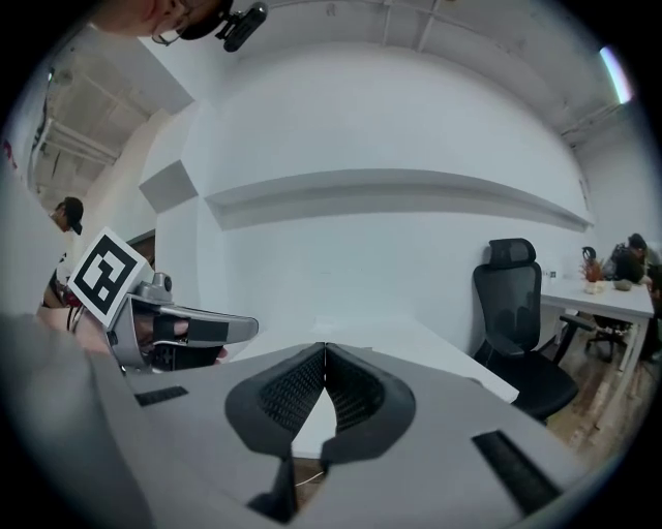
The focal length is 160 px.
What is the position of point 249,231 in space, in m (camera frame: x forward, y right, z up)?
(0.795, -0.447, 0.177)

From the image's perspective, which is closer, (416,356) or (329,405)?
(329,405)

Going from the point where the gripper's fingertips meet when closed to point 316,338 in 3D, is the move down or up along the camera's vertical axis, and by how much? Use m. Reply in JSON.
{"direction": "down", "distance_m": 0.280}

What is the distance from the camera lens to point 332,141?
61.3 cm

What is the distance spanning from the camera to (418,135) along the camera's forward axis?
0.598 metres

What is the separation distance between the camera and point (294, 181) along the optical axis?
67.0 centimetres

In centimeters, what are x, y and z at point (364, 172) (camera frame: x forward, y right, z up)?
(63.0, 14.9, 41.1)

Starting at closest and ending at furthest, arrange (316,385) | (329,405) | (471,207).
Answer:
(316,385) < (329,405) < (471,207)

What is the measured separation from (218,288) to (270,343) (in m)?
0.418

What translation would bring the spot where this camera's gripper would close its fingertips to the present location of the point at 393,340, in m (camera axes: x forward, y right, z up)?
(0.455, 0.255, -0.252)

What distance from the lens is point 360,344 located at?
22.40 inches

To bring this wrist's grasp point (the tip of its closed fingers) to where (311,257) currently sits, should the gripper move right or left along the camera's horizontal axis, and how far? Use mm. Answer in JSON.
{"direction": "left", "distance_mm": 89}

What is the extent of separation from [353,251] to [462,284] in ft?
2.164

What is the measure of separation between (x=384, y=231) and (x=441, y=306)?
51.2 centimetres

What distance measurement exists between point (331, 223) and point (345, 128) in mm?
482

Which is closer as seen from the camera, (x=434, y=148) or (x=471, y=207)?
(x=434, y=148)

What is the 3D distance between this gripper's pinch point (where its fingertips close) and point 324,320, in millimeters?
696

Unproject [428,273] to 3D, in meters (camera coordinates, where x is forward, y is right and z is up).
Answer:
(0.740, 0.511, -0.049)

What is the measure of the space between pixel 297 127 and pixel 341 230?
576mm

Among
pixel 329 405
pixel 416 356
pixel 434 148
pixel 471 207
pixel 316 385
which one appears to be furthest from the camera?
pixel 471 207

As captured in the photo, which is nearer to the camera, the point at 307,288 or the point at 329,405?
the point at 329,405

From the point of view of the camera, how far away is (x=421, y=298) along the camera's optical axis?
2.426 feet

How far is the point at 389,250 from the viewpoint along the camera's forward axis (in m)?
0.755

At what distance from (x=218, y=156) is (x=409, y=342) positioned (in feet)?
4.153

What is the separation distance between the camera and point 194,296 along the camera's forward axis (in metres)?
0.598

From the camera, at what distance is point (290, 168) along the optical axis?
2.032 feet

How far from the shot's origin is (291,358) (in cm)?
8.0
